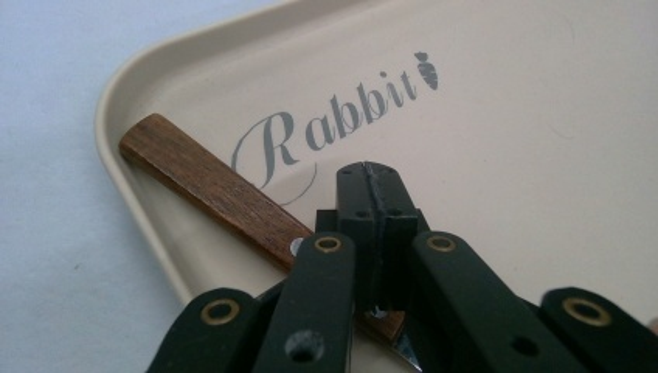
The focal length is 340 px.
Of point [380, 53] and point [13, 129], the one farther from the camera is point [380, 53].
The range from the camera to the beige tray near [543, 170] is 0.141 meters.
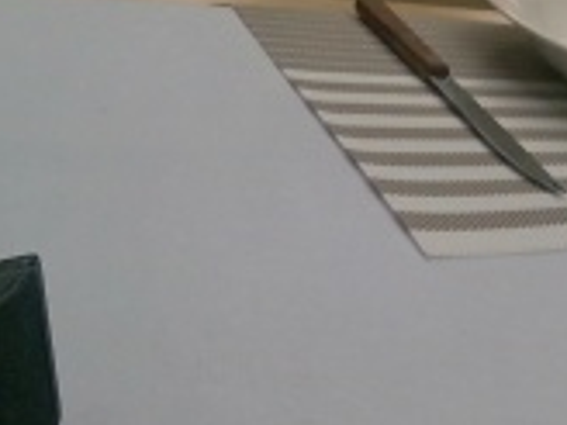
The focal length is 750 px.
Of the brown handle near [406, 46] and point [468, 226], the one farther from the camera is the brown handle near [406, 46].
The range from the camera to point [496, 164] is 0.316 meters.
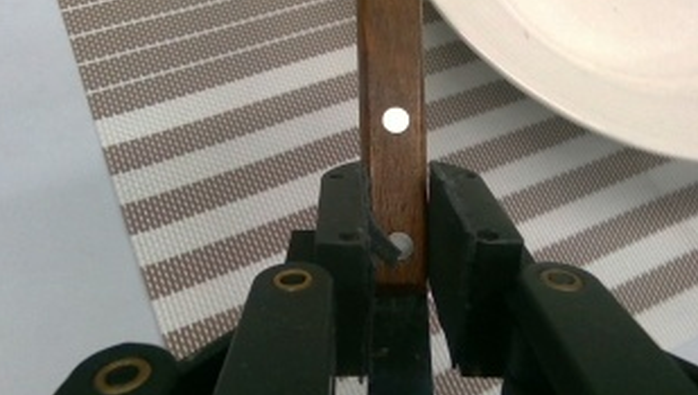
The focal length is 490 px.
Of point [687, 12] and the wooden handle near [389, 73], the one farther from the camera is point [687, 12].
The range from the camera to point [202, 294] is 0.157 meters.
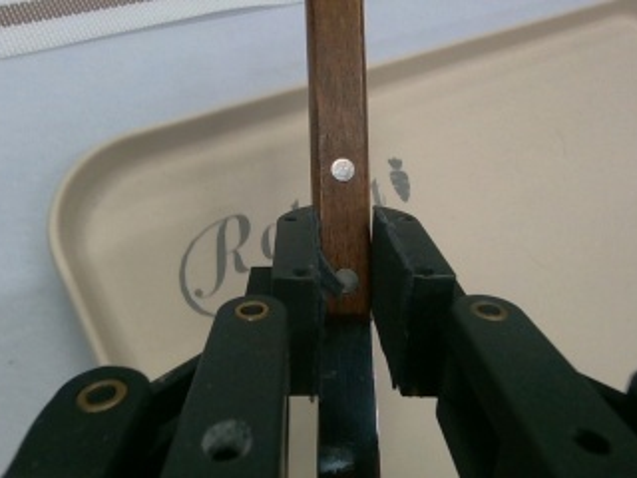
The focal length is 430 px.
Of the handle near [337, 98] and the tray near [524, 200], the one farther from the camera is the tray.
The range from the camera to point [168, 269] is 0.136 meters.
